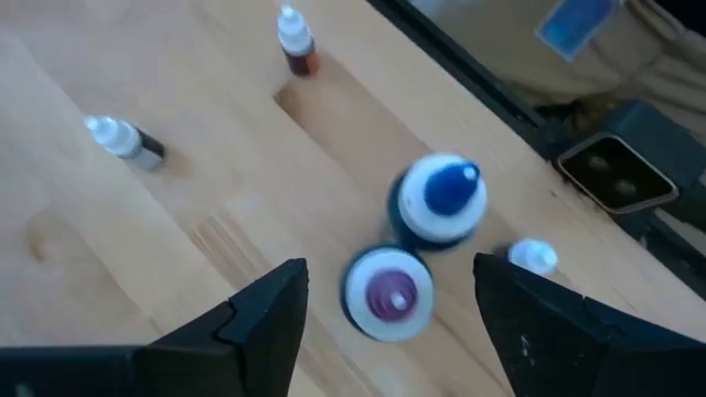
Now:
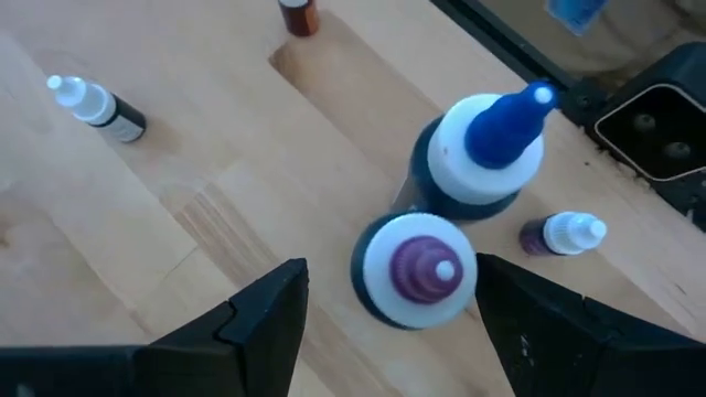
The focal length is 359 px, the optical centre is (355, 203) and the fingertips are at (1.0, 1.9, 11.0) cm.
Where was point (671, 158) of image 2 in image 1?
[621, 194]
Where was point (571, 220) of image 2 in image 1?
[530, 248]
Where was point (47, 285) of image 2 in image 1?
[76, 293]
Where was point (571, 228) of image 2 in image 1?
[529, 256]
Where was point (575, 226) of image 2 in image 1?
[532, 254]
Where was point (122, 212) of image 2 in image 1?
[143, 231]
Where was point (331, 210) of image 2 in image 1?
[326, 232]
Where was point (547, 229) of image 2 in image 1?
[510, 255]
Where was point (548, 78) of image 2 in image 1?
[522, 117]
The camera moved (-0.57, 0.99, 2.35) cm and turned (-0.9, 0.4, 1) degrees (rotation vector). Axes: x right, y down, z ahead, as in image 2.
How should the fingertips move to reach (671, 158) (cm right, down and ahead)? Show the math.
In image 1: (621, 194)
Lens distortion: small
With the camera's turn undone = (621, 194) rotated by (0.9, -0.4, -1) degrees = (617, 184)
Parallax in x = 617 - 671 = -54 px
Pixels from centre = 617 - 355 = 262 px
Depth = (focal length · move right - pixels from centre · move ahead) / parallax = (359 · (-0.57) - 262 · 2.35) / (-54) = (-204.63 - 615.7) / (-54) = -820.33 / (-54) = 15.2 cm
Right of the camera ≈ 13.6 cm
Down from the camera ≈ -1.9 cm
Offset = (right, down, depth) - fingertips = (13.6, -1.9, 15.2) - (1.0, 1.9, 11.0) = (12.6, -3.8, 4.2) cm
Would the fingertips close on that exact spot? no
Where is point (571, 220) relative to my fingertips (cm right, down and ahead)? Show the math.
In image 1: (530, 248)
Lens distortion: small
With the camera's turn undone = (530, 248) rotated by (0.9, -0.4, -1) degrees = (527, 239)
Parallax in x = 527 - 571 = -44 px
Pixels from centre = 527 - 355 = 172 px
Depth = (focal length · move right - pixels from centre · move ahead) / parallax = (359 · (-0.57) - 172 · 2.35) / (-44) = (-204.63 - 404.2) / (-44) = -608.83 / (-44) = 13.8 cm
Right of the camera = (x - centre x) · depth / focal length = (571 - 355) · 13.8 / 359 = 8.3 cm
Down from the camera = (y - centre y) · depth / focal length = (220 - 203) · 13.8 / 359 = 0.7 cm
Offset = (right, down, depth) - fingertips = (8.3, 0.7, 13.8) - (1.0, 1.9, 11.0) = (7.3, -1.2, 2.8) cm
Would the fingertips close on that exact spot? no
